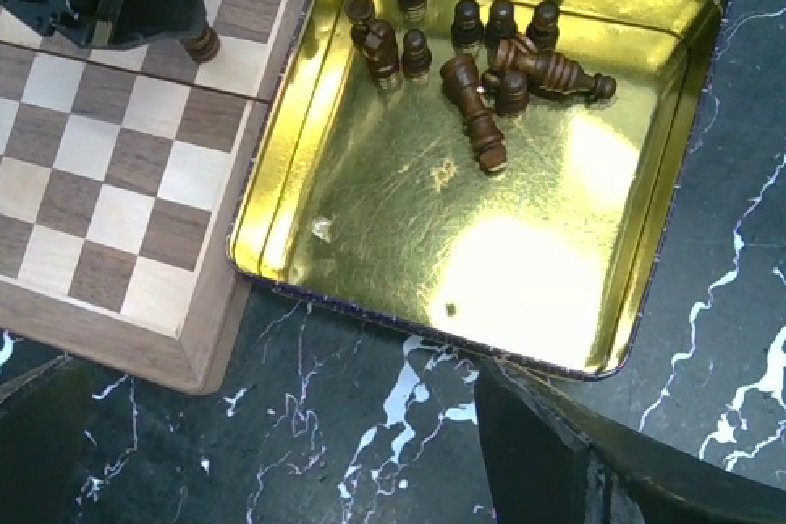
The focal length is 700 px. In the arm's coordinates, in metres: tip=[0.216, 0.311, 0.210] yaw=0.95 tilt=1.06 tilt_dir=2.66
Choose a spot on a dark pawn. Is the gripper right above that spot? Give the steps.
Dark pawn: at (466, 28)
Going straight down, the gripper lands at: (390, 395)
Error right in the image ≈ 0.045 m
Error up in the image ≈ 0.169 m
Image right, in the arm's axes = (cos(yaw), sin(yaw)) = (cos(0.95), sin(0.95)) = (0.582, 0.813)
Image up, in the arm's axes = (-sin(yaw), cos(yaw)) = (-0.813, 0.582)
Move = error right · image right + error up · image up = 0.045 · (0.582, 0.813) + 0.169 · (-0.813, 0.582) = (-0.111, 0.135) m
Goal = tip + move = (0.216, 0.311) + (-0.111, 0.135) = (0.105, 0.446) m
Distance to move = √((-0.111)² + 0.135²) = 0.175 m
Lined up (within 0.02 m)? 0.175 ≥ 0.02, so no
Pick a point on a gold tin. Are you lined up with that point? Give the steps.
Gold tin: at (500, 262)
Going straight down, the gripper lands at: (390, 395)
Error right in the image ≈ 0.055 m
Error up in the image ≈ 0.060 m
Image right, in the arm's axes = (cos(yaw), sin(yaw)) = (cos(0.95), sin(0.95)) = (0.582, 0.813)
Image up, in the arm's axes = (-sin(yaw), cos(yaw)) = (-0.813, 0.582)
Move = error right · image right + error up · image up = 0.055 · (0.582, 0.813) + 0.060 · (-0.813, 0.582) = (-0.017, 0.080) m
Goal = tip + move = (0.216, 0.311) + (-0.017, 0.080) = (0.199, 0.391) m
Distance to move = √((-0.017)² + 0.080²) = 0.082 m
Lined up (within 0.02 m)? 0.082 ≥ 0.02, so no
